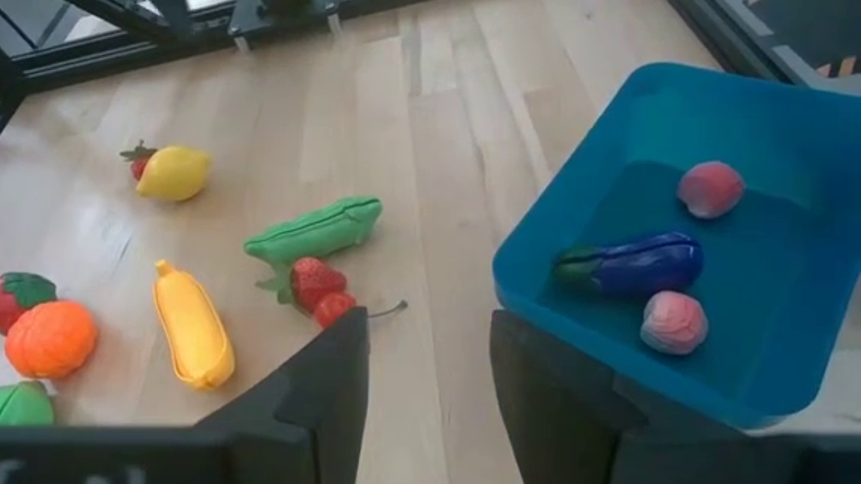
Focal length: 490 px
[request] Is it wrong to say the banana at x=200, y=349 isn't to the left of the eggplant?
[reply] yes
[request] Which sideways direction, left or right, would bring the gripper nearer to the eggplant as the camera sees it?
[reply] right
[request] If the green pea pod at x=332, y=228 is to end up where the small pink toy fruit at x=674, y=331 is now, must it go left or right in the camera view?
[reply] right
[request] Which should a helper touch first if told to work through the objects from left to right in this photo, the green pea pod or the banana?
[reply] the banana
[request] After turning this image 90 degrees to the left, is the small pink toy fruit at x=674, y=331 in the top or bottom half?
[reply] top
